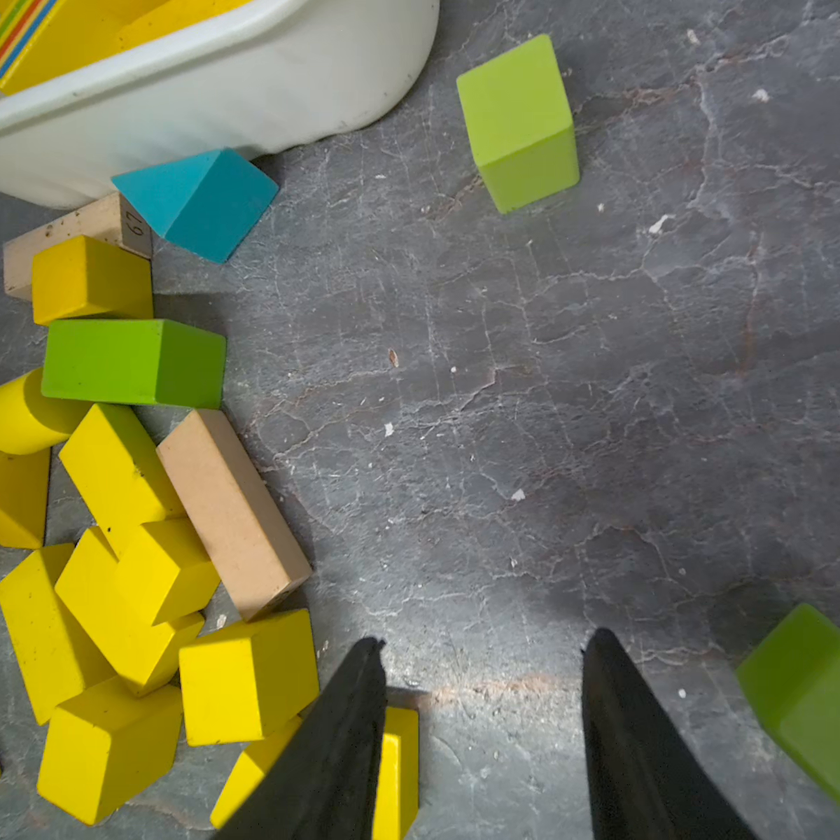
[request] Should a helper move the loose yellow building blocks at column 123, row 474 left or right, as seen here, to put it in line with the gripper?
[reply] right
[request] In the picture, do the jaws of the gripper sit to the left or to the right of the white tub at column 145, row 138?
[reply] right
